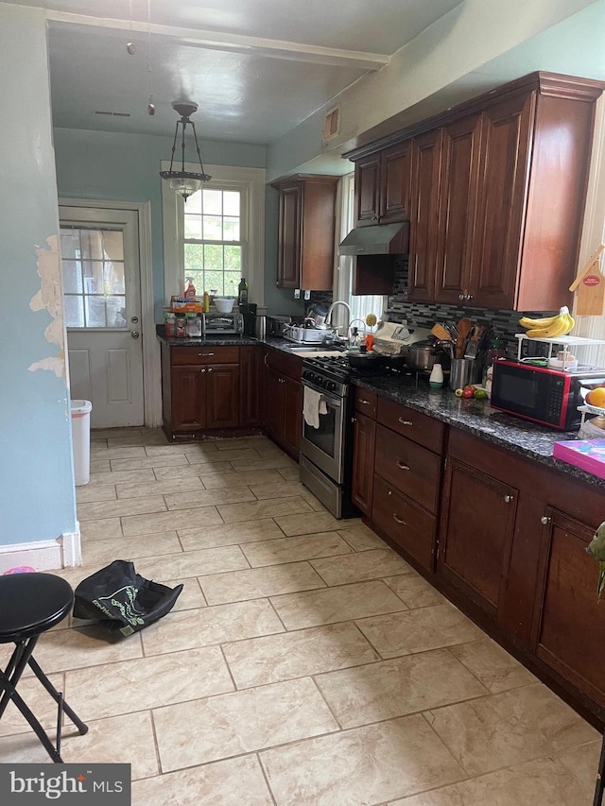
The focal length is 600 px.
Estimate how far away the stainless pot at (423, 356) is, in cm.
341.4
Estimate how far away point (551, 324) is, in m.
2.62
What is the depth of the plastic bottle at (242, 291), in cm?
570.3
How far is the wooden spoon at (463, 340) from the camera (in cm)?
327.7
